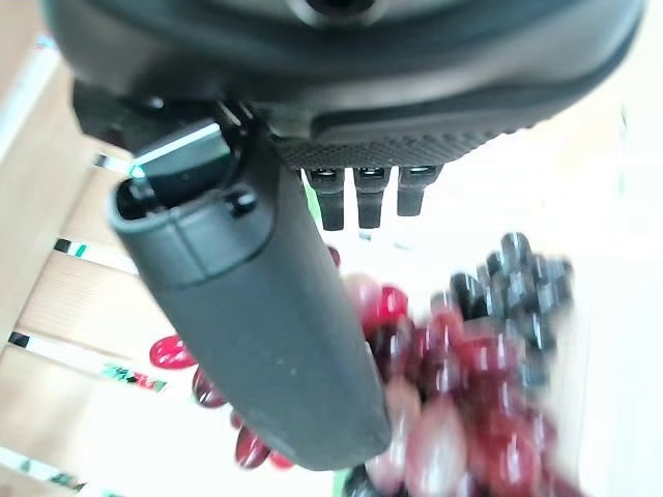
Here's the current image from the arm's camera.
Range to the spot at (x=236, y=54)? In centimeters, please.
Approximately 4.1 cm.

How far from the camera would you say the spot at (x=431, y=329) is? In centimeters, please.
Approximately 13.7 cm.

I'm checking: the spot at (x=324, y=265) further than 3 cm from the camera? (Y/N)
Y.

